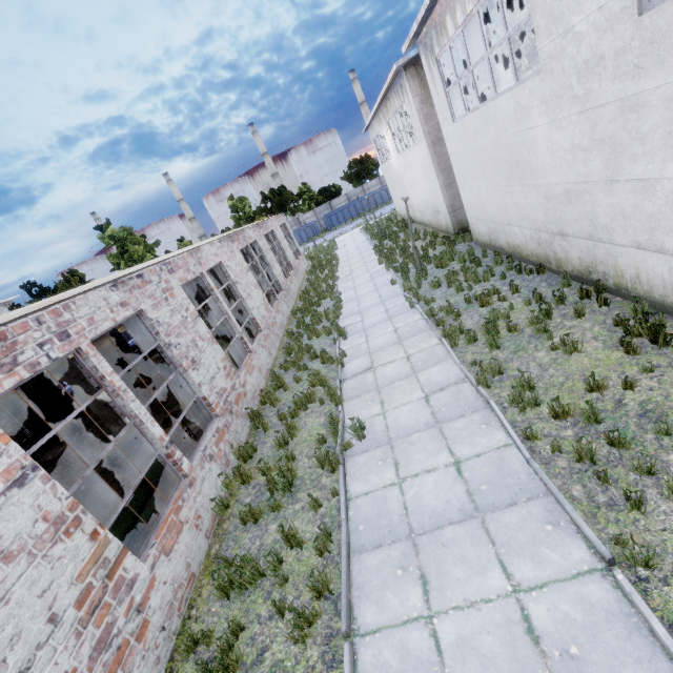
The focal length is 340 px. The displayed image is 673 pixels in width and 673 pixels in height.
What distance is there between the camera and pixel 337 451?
274 inches

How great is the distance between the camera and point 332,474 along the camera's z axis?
6.65 meters

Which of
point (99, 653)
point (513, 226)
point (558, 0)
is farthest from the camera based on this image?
point (513, 226)

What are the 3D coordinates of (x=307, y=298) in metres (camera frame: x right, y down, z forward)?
(-1.62, -2.15, 18.88)

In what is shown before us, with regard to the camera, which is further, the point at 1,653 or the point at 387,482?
the point at 387,482

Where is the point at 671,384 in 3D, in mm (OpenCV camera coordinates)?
(5163, 738, 5188)

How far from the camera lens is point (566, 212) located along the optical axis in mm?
8109

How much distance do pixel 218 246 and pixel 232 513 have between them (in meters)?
9.58

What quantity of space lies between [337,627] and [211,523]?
3.53m

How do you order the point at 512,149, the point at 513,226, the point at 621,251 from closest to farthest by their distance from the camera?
the point at 621,251, the point at 512,149, the point at 513,226

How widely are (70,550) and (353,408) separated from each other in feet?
18.4

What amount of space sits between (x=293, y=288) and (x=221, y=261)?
970 centimetres

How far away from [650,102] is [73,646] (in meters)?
10.7

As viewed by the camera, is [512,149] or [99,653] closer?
[99,653]

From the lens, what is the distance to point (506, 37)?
769 centimetres

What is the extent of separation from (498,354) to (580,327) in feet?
5.67

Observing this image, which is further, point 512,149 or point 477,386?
point 512,149

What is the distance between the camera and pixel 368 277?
1834 centimetres

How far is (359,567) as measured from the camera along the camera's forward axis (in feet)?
15.9

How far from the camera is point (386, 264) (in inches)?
688

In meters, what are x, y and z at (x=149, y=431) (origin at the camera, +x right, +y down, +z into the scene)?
(-3.47, 1.77, 6.26)

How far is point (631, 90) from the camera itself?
5328mm

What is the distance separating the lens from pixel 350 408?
27.4 feet
